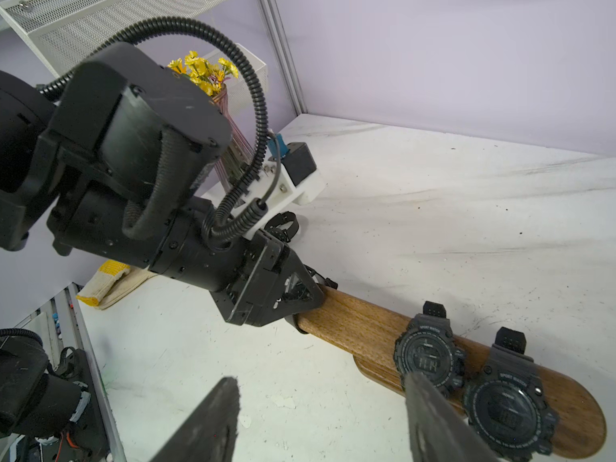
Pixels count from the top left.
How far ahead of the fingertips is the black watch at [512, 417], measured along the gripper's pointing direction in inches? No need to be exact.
2
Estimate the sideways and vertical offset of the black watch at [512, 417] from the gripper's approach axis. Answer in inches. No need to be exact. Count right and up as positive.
(5, -4)
